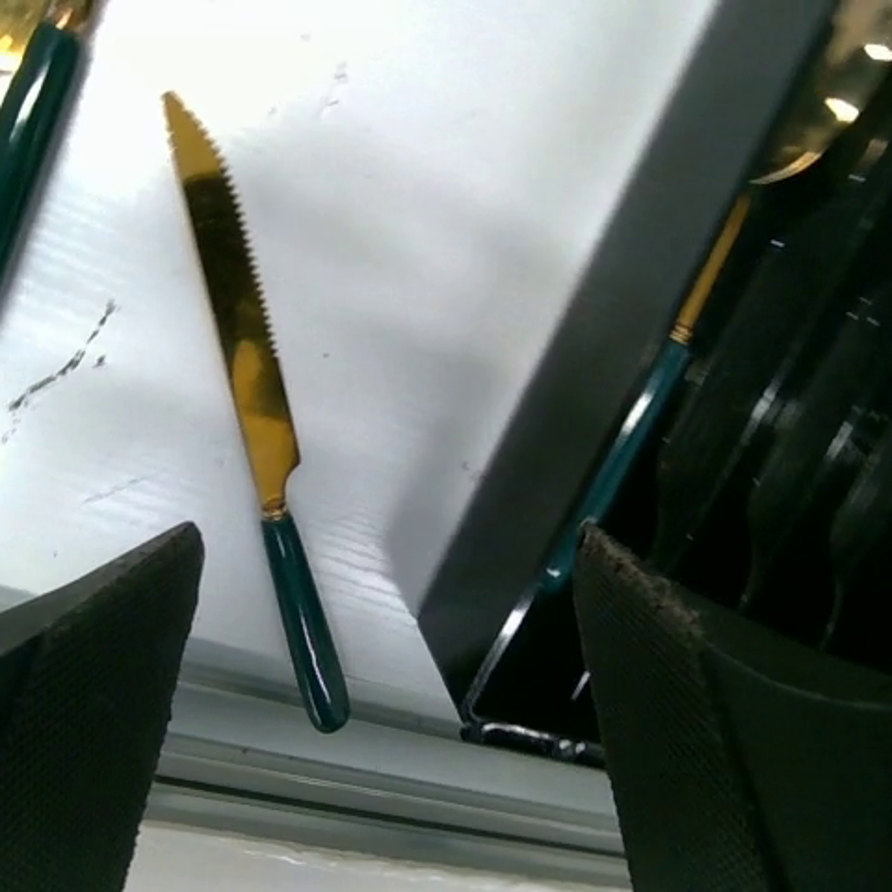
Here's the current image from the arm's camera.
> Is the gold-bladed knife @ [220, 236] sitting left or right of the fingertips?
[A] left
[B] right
A
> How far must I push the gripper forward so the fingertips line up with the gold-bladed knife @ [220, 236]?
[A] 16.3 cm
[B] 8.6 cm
B
